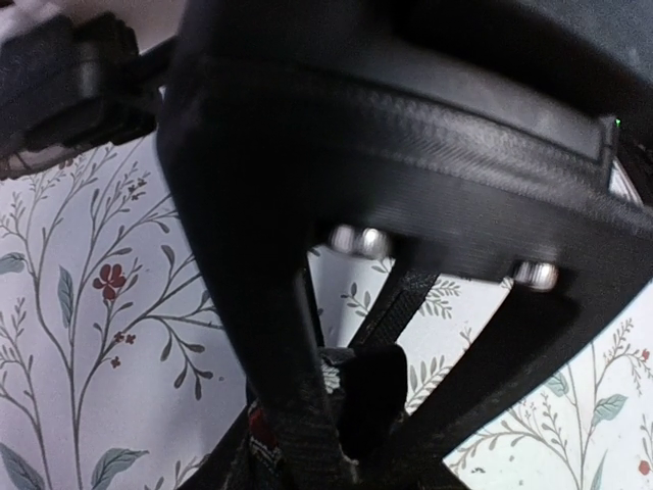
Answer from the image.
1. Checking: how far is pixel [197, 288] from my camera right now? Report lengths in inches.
Pixel [197, 288] sits about 5.0in away.
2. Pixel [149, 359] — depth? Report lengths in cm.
About 11.0cm from the camera.
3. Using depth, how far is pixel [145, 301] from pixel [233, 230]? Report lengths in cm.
That's roughly 10.8cm.
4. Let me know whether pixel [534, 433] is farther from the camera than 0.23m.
No
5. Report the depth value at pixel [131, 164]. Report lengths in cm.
Maybe 15.8cm.
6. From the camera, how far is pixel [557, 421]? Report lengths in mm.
108mm, roughly.
